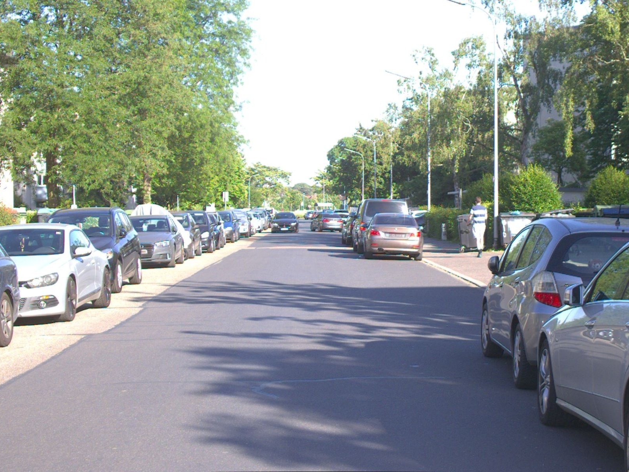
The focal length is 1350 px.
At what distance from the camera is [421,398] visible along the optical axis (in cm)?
1126

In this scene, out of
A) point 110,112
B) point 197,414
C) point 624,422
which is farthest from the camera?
point 110,112

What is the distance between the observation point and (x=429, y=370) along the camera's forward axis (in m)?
13.2

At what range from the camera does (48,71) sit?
2308 inches

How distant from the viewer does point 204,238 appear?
40.7m

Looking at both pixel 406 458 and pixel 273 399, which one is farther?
pixel 273 399

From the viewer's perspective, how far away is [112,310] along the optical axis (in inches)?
829

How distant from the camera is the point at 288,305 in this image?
71.1 feet

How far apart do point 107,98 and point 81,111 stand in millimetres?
2096

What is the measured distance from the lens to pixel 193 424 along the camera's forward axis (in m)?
9.70

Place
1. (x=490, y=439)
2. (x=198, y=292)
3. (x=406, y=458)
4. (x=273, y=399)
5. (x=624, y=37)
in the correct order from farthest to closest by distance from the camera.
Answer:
(x=624, y=37) → (x=198, y=292) → (x=273, y=399) → (x=490, y=439) → (x=406, y=458)

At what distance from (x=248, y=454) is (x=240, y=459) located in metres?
0.14

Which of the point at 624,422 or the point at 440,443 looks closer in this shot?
the point at 624,422

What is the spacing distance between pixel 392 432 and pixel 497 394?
2319mm

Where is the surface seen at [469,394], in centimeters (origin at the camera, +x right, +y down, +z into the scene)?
(133, 134, 1152)

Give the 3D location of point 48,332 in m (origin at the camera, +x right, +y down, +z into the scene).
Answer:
(-3.47, 1.25, 17.57)

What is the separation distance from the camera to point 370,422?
9.84 meters

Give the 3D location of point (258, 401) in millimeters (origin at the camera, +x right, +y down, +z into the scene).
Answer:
(-450, 1313, 10773)

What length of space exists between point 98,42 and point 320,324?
152ft

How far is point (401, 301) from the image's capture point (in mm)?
23201

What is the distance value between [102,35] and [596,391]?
186 feet

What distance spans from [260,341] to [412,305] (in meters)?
6.81

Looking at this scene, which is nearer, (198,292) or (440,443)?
(440,443)
